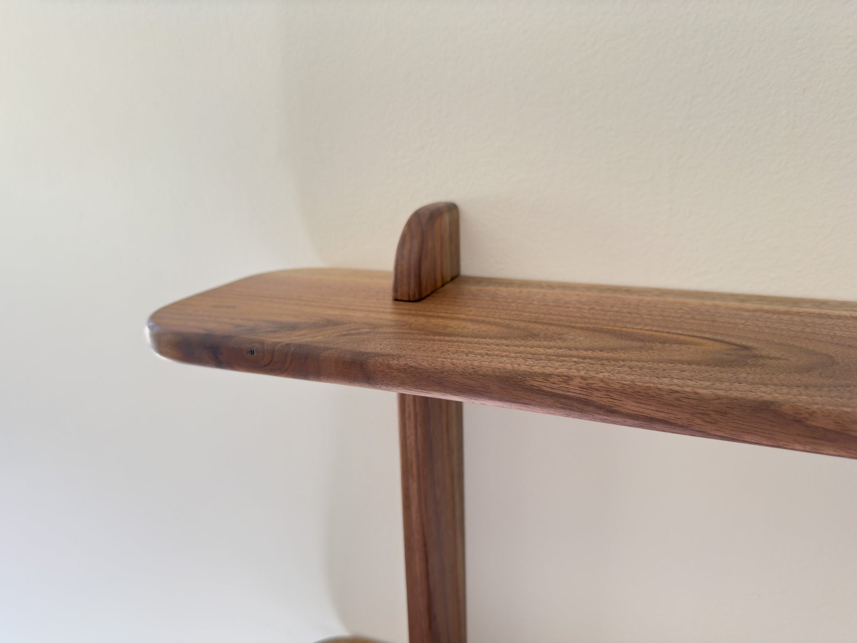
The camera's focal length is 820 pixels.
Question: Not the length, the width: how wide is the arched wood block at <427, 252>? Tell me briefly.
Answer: Probably around 4.0 cm.

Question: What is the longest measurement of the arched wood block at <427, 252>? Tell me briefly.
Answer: around 6.3 cm

